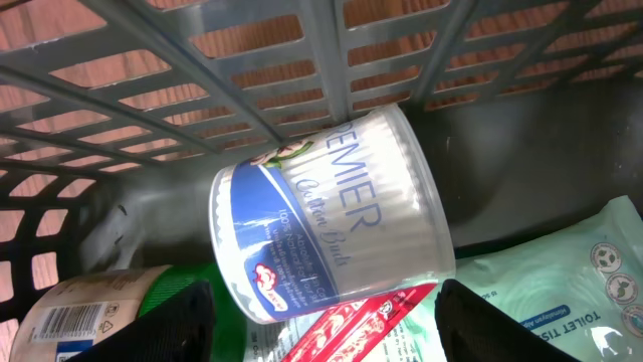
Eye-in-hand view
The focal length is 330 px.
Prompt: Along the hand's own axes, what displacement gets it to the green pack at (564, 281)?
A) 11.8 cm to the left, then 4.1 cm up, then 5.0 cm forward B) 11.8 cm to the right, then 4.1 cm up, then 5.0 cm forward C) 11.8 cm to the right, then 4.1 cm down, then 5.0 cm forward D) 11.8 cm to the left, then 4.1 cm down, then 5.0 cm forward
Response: C)

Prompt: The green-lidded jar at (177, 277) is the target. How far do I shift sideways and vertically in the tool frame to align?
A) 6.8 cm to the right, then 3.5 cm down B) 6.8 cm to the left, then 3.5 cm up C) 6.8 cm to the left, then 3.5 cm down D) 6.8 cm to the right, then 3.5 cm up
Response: C)

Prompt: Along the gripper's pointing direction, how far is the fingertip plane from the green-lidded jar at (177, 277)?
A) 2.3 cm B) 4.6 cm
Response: B)

